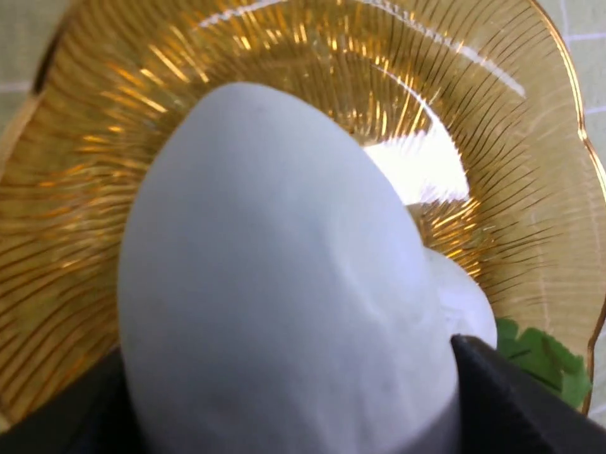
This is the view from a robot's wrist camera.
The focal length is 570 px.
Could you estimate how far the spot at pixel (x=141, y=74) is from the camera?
About 17.2cm
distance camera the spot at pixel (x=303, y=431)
About 7.6cm
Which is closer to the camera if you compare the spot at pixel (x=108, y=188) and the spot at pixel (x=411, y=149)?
The spot at pixel (x=108, y=188)
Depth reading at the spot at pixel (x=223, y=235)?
About 8.0cm
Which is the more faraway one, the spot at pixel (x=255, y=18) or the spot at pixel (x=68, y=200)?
The spot at pixel (x=255, y=18)
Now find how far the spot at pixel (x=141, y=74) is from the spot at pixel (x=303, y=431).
About 13.1cm
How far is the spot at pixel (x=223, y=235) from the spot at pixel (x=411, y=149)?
About 18.7cm
